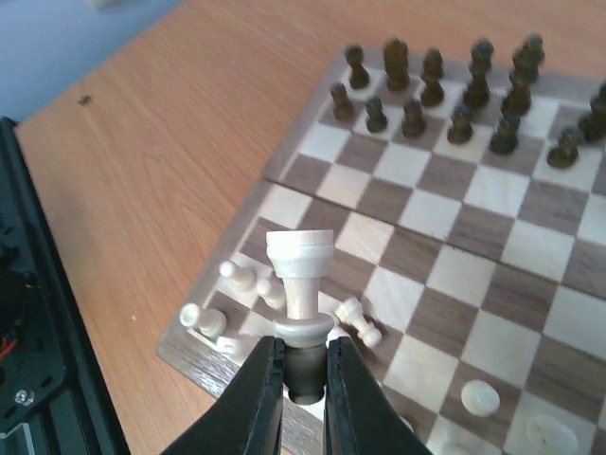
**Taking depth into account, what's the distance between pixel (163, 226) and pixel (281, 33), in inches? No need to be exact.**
9 in.

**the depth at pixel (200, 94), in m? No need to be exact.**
0.39 m.

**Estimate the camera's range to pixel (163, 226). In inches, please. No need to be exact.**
13 in.

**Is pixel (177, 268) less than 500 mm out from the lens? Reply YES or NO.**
YES.

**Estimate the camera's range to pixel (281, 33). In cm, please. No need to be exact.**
39 cm.

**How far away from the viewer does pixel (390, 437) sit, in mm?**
51 mm.

